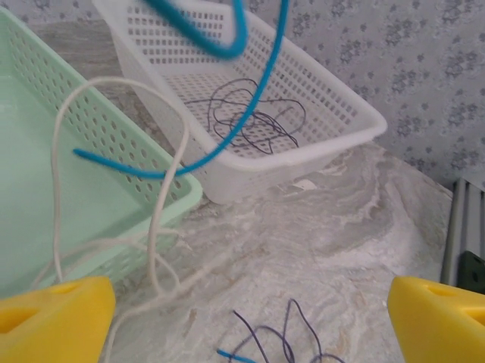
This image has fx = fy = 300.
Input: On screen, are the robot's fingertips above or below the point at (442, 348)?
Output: above
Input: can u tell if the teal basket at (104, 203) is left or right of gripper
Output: left
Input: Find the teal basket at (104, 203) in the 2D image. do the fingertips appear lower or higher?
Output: lower
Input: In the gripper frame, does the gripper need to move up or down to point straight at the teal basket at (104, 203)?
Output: down
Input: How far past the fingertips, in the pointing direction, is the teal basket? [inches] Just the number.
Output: 7.2
